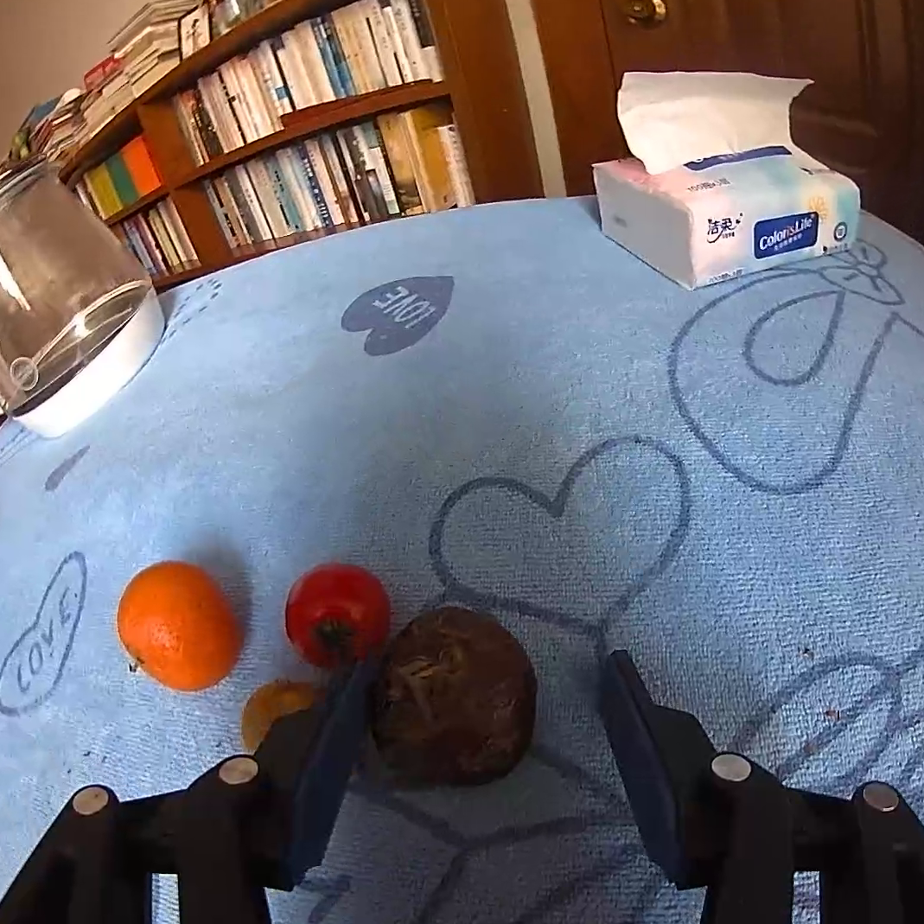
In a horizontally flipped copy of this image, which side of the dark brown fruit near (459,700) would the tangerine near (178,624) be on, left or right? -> Right.
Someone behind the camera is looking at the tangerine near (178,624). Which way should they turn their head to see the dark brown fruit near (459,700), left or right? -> Right.
